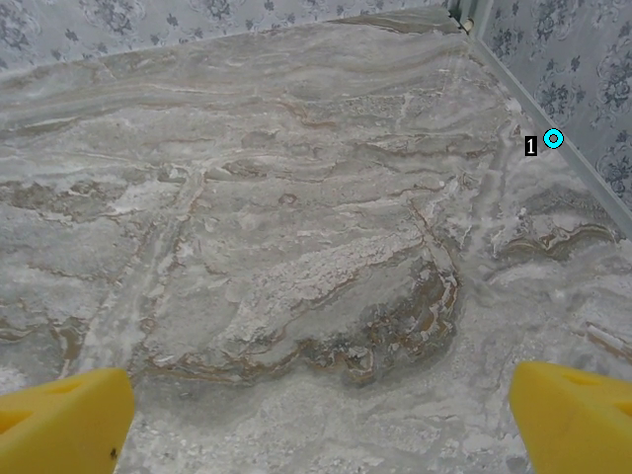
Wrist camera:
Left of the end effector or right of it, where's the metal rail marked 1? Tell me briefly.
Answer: From what I can see, right.
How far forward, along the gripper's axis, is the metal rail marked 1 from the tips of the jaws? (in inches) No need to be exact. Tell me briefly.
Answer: That'd be 11 inches.
